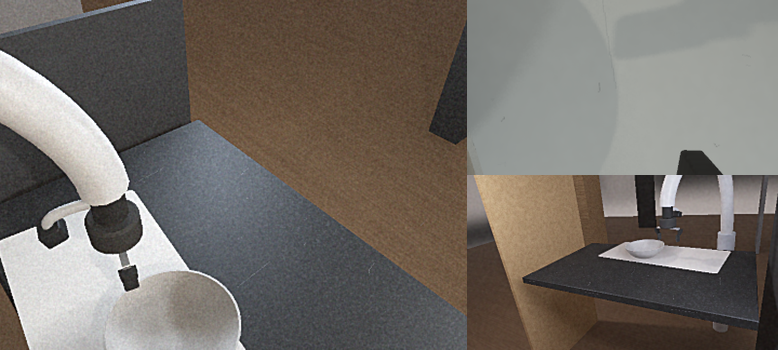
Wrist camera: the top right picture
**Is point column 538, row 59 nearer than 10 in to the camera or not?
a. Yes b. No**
a

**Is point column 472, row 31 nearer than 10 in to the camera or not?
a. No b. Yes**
b

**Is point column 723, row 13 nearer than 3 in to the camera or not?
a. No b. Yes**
a

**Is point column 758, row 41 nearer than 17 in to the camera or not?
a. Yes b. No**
a

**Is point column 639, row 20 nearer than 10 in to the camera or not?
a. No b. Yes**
b

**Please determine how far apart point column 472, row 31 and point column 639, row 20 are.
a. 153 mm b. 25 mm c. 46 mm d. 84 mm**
d

